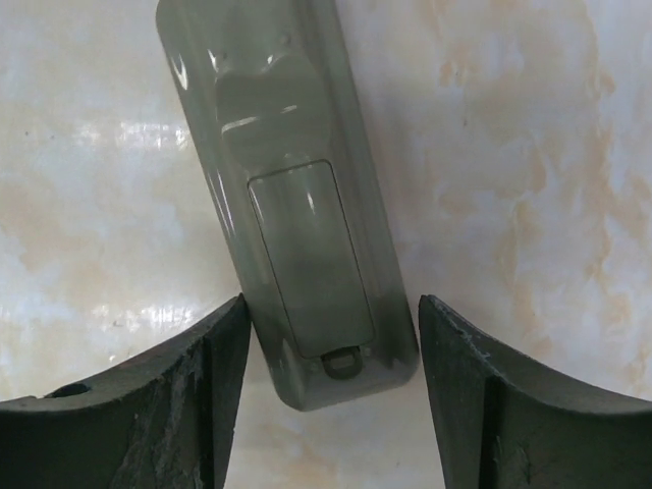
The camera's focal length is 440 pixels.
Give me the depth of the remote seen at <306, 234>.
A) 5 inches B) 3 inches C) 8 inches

A)

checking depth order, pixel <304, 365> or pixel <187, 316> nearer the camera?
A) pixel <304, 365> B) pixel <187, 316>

A)

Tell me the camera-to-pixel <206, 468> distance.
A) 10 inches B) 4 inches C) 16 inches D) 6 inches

B)

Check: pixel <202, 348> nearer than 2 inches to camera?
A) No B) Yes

A)

